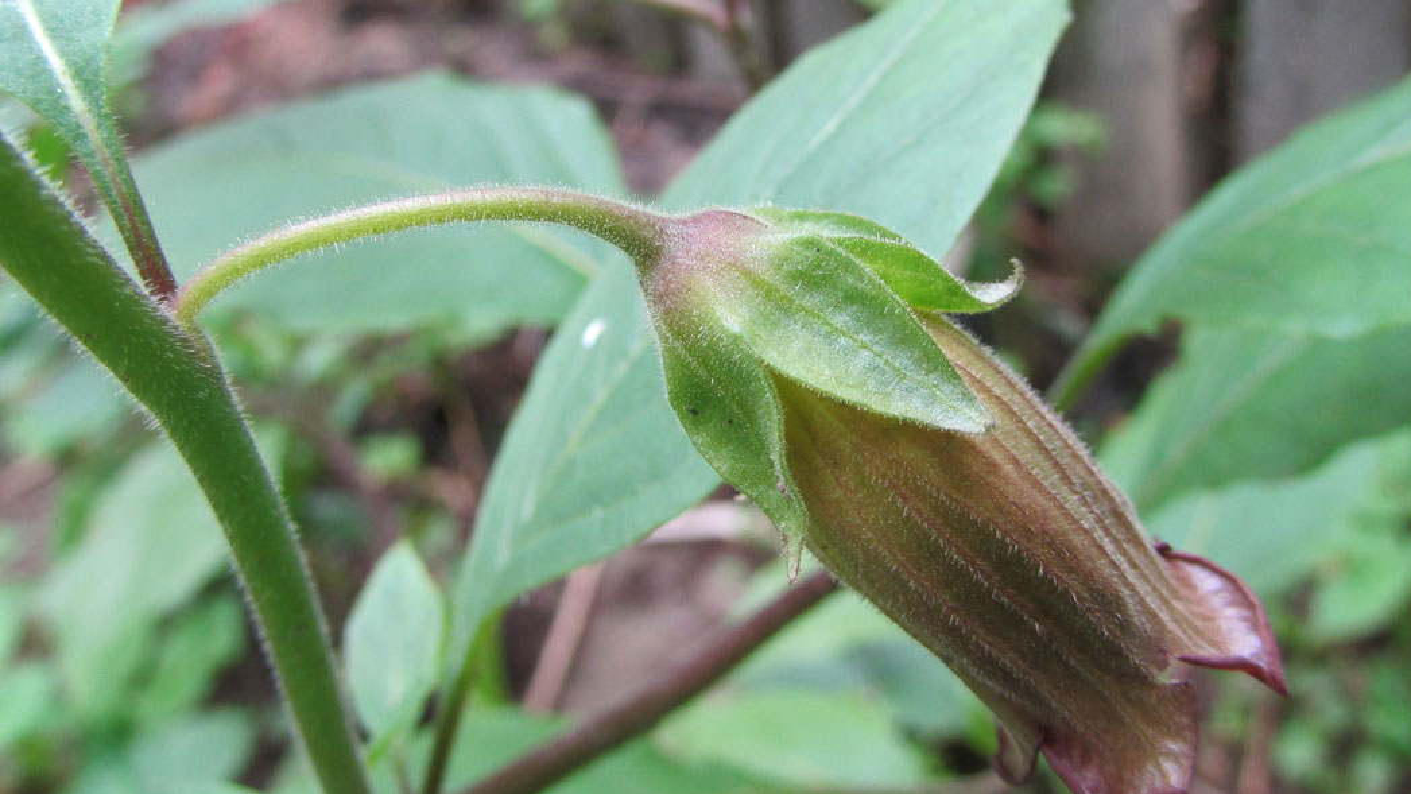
Quick one: depth of the plant stem near (418, 216)?
(1) 6 centimetres (2) 10 centimetres
(1)

Is the separation between the flower bud near (946, 491) and the camera under 10 centimetres?
(1) Yes (2) No
(1)

Which one's further back, the point at (328, 169) or the broad green leaf near (799, 151)?
(1) the broad green leaf near (799, 151) (2) the point at (328, 169)
(2)

I need to know which of the point at (1297, 515) and the point at (2, 229) is farther from the camera.
(1) the point at (2, 229) (2) the point at (1297, 515)
(2)

If I'm looking through this camera, how far away is the green sepal near (898, 262)?
(1) 6 centimetres (2) 4 centimetres
(1)

